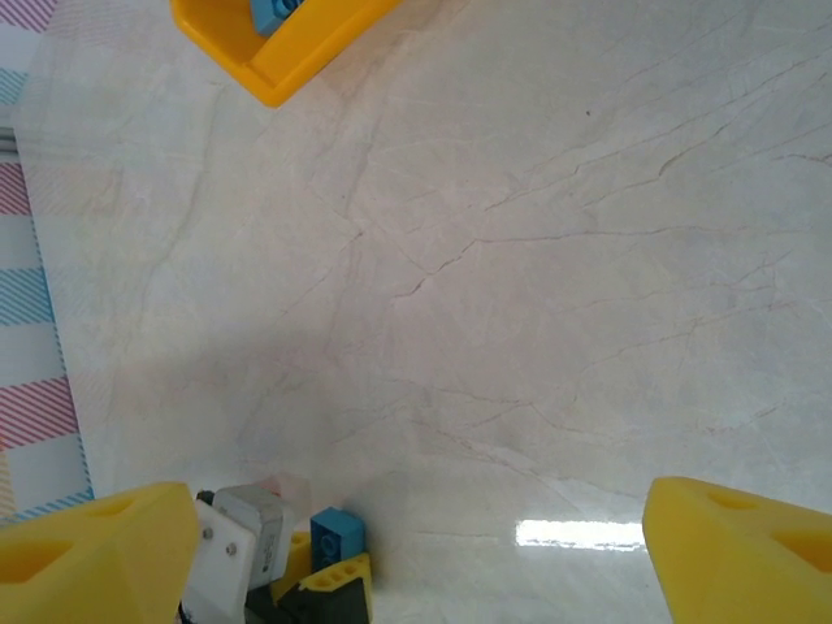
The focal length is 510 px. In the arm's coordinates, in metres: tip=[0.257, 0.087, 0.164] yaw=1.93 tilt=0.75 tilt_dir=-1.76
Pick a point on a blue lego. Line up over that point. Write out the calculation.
Blue lego: at (336, 529)
Going straight down, the gripper lands at: (650, 365)
Offset right in the image: about -0.182 m
Offset up in the image: about -0.125 m
Image right, in the arm's axes = (cos(yaw), sin(yaw)) = (cos(1.93), sin(1.93)) = (-0.352, 0.936)
Image up, in the arm's axes = (-sin(yaw), cos(yaw)) = (-0.936, -0.352)
Move = offset right * image right + offset up * image up = -0.182 * (-0.352, 0.936) + (-0.125) * (-0.936, -0.352) = (0.181, -0.126) m
New position = tip + move = (0.257, 0.087) + (0.181, -0.126) = (0.438, -0.039) m
Length of the move = sqrt(0.181^2 + (-0.126)^2) = 0.221 m
Already lined up (within 0.02 m)? 0.221 >= 0.02, so no
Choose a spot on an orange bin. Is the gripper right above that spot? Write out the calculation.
Orange bin: at (273, 65)
Going straight down, the gripper lands at: (650, 365)
Offset right in the image: about -0.193 m
Offset up in the image: about 0.158 m
Image right, in the arm's axes = (cos(yaw), sin(yaw)) = (cos(1.93), sin(1.93)) = (-0.352, 0.936)
Image up, in the arm's axes = (-sin(yaw), cos(yaw)) = (-0.936, -0.352)
Move = offset right * image right + offset up * image up = -0.193 * (-0.352, 0.936) + 0.158 * (-0.936, -0.352) = (-0.080, -0.236) m
New position = tip + move = (0.257, 0.087) + (-0.080, -0.236) = (0.177, -0.149) m
Length of the move = sqrt((-0.080)^2 + (-0.236)^2) = 0.249 m
Lined up (within 0.02 m)? 0.249 >= 0.02, so no
